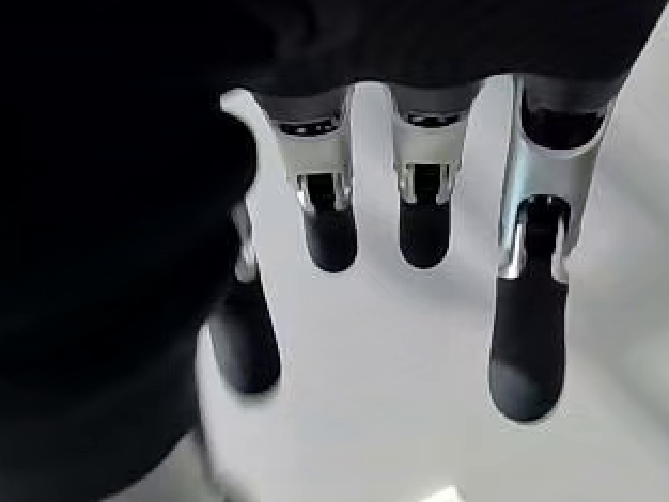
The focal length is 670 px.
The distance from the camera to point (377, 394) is 50cm.
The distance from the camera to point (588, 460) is 47cm.
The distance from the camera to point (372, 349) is 49cm.
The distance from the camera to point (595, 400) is 45cm.
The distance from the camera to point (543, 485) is 49cm.
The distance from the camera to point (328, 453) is 54cm.
